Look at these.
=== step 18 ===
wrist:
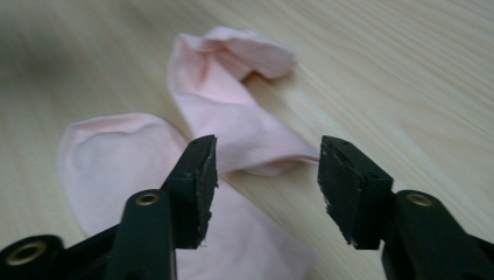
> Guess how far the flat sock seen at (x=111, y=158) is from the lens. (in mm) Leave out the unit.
168
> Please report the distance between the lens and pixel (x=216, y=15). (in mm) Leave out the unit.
216
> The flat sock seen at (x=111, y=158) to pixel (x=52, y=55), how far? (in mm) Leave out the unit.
117
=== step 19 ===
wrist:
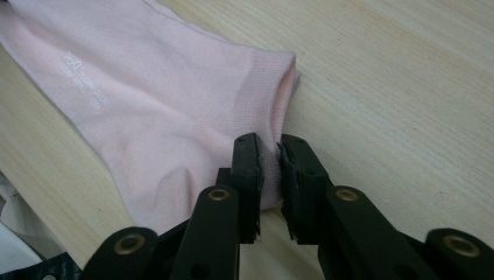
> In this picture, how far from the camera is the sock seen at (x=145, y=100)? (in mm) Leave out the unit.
115
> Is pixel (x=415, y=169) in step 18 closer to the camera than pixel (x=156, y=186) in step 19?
no
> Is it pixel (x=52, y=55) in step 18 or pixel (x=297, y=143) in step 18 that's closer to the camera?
pixel (x=297, y=143) in step 18
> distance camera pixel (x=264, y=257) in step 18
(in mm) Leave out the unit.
140
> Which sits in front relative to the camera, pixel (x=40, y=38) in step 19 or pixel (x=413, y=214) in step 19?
pixel (x=413, y=214) in step 19
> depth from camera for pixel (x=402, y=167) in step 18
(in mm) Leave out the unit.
155
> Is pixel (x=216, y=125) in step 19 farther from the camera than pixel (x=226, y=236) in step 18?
no
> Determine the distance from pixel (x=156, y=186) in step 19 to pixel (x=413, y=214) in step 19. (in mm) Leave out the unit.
107
